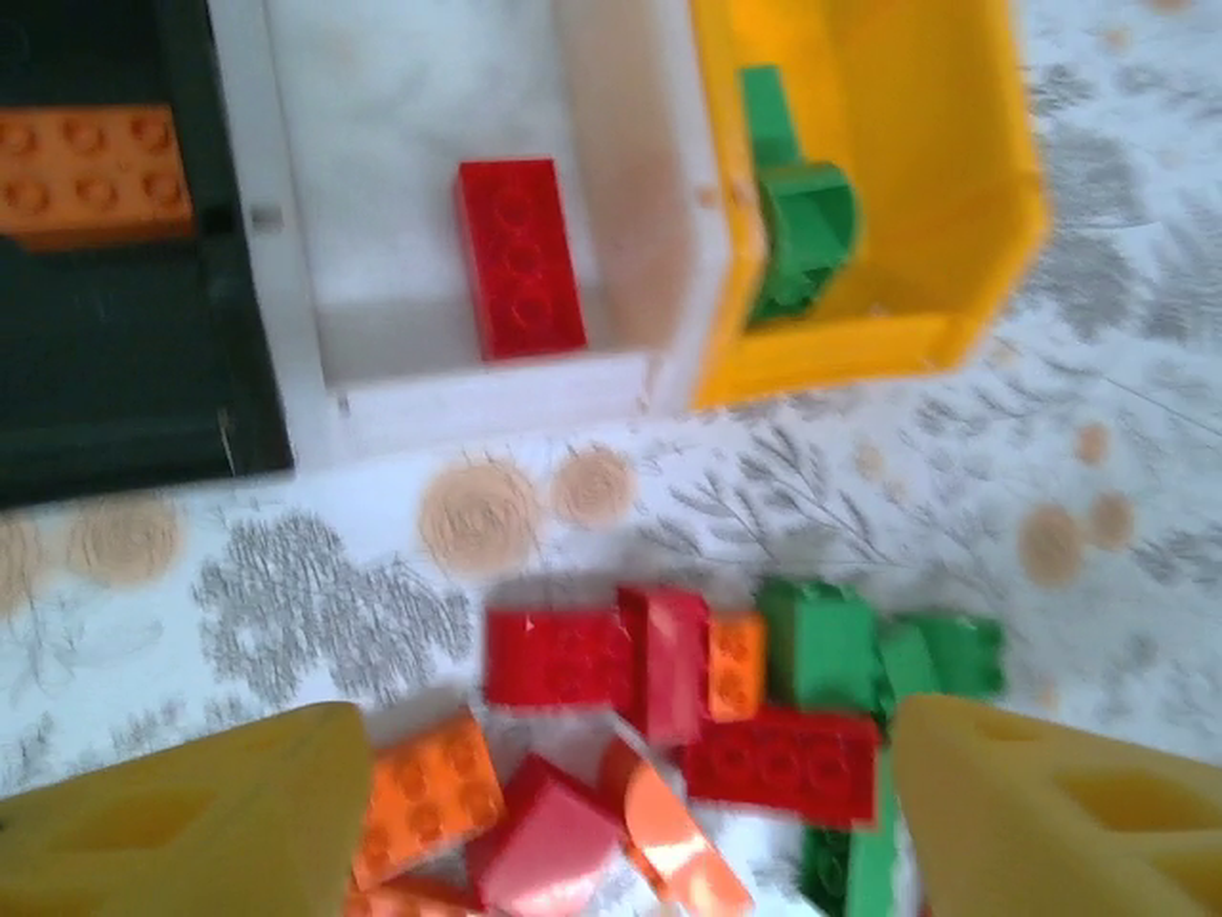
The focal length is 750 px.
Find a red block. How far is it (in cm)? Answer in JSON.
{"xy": [510, 214], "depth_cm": 24.0}
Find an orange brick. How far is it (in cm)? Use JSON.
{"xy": [90, 176], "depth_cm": 20.9}
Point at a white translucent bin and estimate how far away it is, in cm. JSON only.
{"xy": [358, 100], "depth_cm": 24.8}
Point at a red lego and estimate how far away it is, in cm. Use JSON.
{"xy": [537, 868], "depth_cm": 22.5}
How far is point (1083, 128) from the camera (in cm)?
36.1
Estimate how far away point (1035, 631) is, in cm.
33.4
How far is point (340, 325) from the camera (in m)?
0.243
